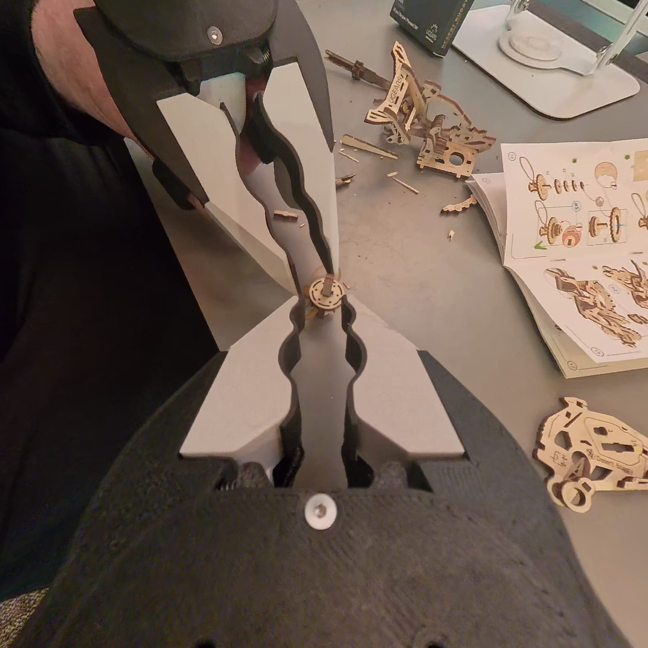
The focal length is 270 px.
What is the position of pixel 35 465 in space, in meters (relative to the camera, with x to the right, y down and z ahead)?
(-0.167, 0.082, 0.158)

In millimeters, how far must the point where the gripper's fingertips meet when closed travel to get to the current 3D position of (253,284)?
60

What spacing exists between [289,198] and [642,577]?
278 millimetres

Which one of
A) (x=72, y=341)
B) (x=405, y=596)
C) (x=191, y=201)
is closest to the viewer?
(x=405, y=596)

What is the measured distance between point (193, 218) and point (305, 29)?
132 millimetres

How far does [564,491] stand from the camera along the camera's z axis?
0.438 ft

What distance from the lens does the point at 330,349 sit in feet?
0.562

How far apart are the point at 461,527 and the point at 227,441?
51 mm

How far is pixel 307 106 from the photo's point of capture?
134 millimetres

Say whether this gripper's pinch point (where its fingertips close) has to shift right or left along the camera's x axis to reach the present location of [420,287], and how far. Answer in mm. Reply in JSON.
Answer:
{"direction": "right", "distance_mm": 68}

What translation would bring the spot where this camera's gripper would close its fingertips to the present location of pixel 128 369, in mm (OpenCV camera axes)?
(-129, 44, 26)

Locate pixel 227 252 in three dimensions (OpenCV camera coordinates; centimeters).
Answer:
(-6.9, -5.1, 19.4)

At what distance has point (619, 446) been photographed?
0.519 feet

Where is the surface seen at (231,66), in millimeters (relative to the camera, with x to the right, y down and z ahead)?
(-43, -121, 128)

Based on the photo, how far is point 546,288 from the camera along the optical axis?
0.187 m

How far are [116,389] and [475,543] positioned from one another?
0.679ft

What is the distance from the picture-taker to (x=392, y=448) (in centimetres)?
6.5

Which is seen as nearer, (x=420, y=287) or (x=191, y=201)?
(x=191, y=201)

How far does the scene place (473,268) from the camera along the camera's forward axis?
0.204 m

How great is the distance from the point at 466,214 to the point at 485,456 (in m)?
0.218

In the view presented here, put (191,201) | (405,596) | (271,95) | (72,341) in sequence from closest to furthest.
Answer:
(405,596) → (271,95) → (191,201) → (72,341)

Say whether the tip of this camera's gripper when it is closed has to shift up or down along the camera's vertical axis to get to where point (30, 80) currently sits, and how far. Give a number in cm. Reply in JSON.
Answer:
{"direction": "up", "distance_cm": 12.8}

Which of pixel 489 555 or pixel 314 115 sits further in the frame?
pixel 314 115

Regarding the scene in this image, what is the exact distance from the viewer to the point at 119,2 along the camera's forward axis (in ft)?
0.326

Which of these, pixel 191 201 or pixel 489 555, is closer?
pixel 489 555

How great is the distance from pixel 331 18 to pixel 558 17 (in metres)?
0.335

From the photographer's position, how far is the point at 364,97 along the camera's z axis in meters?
0.282
